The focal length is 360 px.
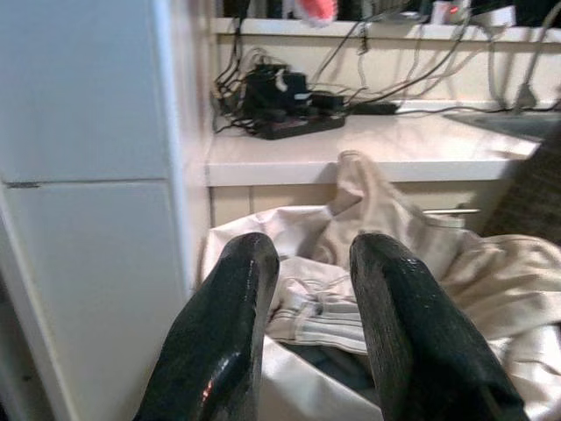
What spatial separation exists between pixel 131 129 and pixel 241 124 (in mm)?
494

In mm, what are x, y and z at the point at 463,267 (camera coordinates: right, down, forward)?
(219, 69, 435)

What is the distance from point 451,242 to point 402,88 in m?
0.584

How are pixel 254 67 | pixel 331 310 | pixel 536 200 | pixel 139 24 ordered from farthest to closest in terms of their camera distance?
pixel 254 67, pixel 536 200, pixel 331 310, pixel 139 24

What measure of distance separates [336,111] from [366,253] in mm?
740

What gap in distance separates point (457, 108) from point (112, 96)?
3.039 ft

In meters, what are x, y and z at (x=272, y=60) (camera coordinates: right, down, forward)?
(-0.029, -0.368, 0.874)

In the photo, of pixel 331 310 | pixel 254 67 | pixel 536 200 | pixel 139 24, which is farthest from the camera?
pixel 254 67

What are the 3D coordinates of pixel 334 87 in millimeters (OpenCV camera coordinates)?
(130, -318, 919)

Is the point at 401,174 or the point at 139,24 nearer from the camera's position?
the point at 139,24

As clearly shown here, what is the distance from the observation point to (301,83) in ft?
2.587

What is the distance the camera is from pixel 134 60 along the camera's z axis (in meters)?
0.244

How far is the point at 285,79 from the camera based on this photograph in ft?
2.575

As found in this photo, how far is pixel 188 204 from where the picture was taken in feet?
0.996

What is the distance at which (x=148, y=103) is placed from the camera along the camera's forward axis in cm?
25.7

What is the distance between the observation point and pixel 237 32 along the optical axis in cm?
83.4

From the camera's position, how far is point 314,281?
0.444 meters

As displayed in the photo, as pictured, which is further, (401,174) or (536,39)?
(536,39)

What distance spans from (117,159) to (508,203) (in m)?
0.568

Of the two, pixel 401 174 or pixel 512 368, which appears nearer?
pixel 512 368

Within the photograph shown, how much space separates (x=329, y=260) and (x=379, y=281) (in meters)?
0.424

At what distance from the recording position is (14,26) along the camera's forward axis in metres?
0.225

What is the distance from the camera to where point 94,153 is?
265 millimetres
